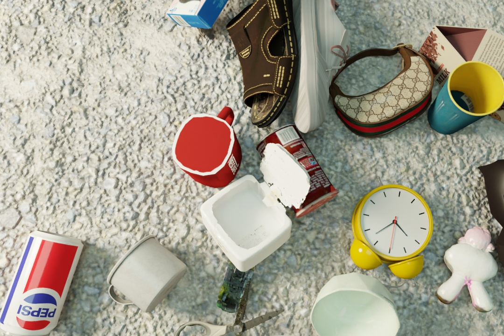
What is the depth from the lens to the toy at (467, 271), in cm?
61.9
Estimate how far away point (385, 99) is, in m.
0.636
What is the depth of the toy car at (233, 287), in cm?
61.3
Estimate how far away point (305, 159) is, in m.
0.591
